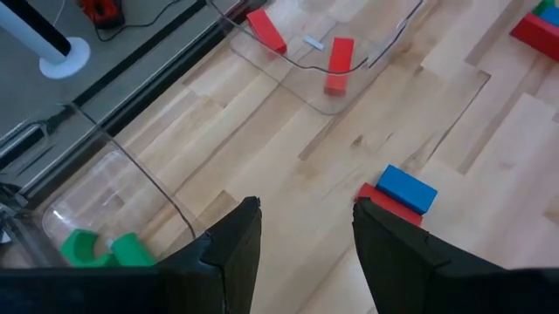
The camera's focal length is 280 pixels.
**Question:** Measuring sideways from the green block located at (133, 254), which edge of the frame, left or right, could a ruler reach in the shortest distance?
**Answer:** Left

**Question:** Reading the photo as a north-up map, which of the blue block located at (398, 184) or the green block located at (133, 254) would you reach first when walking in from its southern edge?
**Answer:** The green block

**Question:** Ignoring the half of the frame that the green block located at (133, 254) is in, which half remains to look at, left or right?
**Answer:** Right

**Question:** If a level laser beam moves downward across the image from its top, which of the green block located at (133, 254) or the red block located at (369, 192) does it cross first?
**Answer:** The red block

